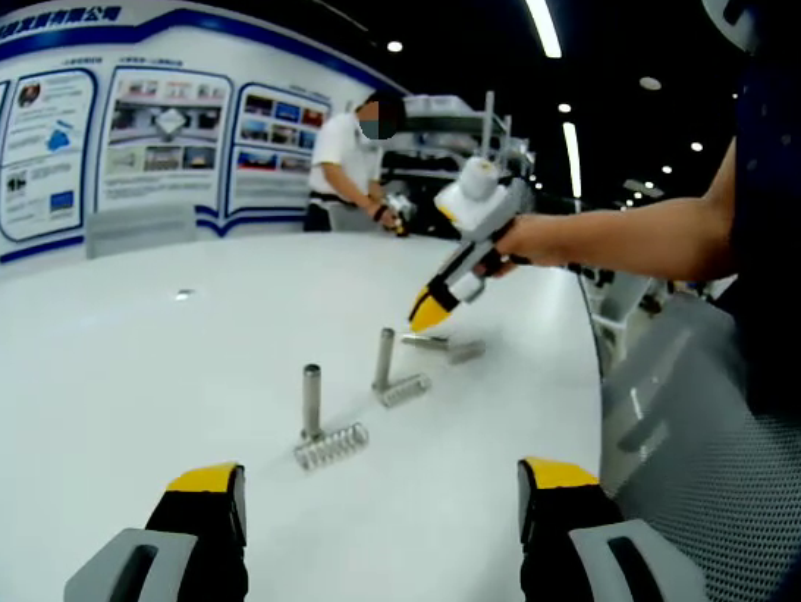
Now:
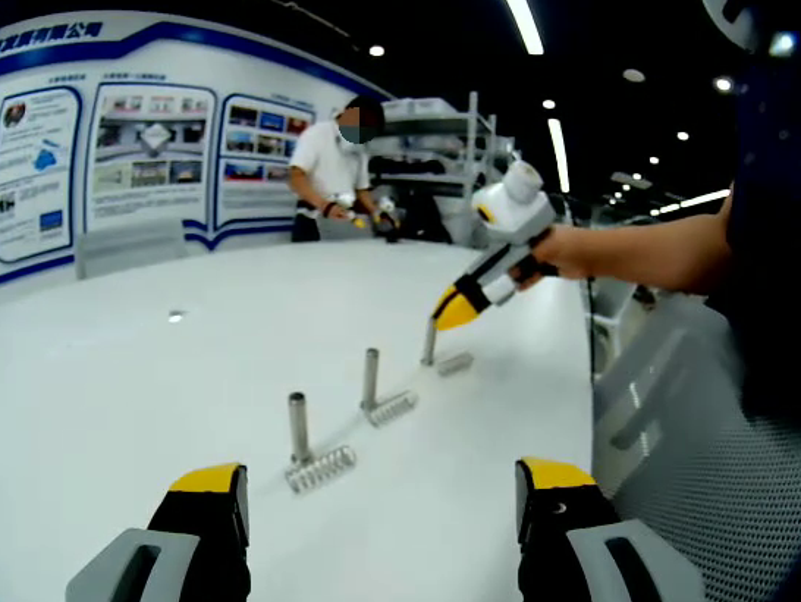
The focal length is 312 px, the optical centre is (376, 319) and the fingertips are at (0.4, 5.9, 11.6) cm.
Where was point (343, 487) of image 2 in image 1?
[352, 467]
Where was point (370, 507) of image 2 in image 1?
[380, 487]
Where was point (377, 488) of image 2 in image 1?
[385, 470]
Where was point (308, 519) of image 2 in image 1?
[317, 496]
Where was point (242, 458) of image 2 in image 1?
[242, 454]
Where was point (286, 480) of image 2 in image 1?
[295, 456]
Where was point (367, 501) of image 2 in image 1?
[377, 481]
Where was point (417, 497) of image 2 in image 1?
[427, 479]
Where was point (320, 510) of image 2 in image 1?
[329, 488]
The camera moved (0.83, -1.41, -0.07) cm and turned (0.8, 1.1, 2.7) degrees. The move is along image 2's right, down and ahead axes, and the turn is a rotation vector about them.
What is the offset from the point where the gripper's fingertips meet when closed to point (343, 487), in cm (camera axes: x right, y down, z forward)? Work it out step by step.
Match in image 1: (352, 467)
Lens distortion: too large to triangulate
Depth by eye: about 19.1 cm
Right of the camera: about -2.2 cm
Down from the camera: about 11.5 cm
From the fingertips = (right, down, depth) - fingertips = (-2.2, 11.5, 19.1) - (0.4, 5.9, 11.6) = (-2.6, 5.6, 7.5) cm
Would the fingertips close on that exact spot? no
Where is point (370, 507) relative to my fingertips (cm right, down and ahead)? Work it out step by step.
Match in image 1: (380, 487)
Lens distortion: too large to triangulate
Depth by eye: about 17.6 cm
Right of the camera: about -0.4 cm
Down from the camera: about 12.1 cm
From the fingertips = (right, down, depth) - fingertips = (-0.4, 12.1, 17.6) - (0.4, 5.9, 11.6) = (-0.8, 6.2, 6.0) cm
Would the fingertips close on that exact spot? no
